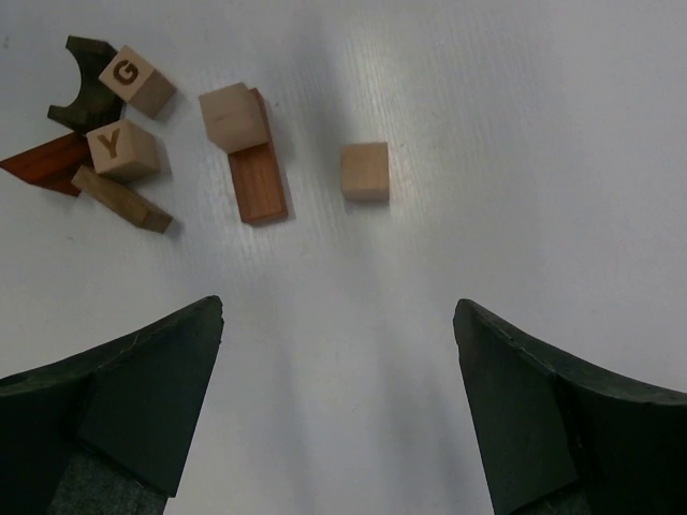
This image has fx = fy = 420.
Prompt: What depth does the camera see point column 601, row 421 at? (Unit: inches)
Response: 2.4 inches

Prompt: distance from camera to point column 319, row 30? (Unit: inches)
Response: 11.7 inches

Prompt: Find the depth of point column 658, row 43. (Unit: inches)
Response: 10.8 inches

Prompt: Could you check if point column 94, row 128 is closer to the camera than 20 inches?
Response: yes

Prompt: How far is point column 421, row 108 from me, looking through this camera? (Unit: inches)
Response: 11.3 inches

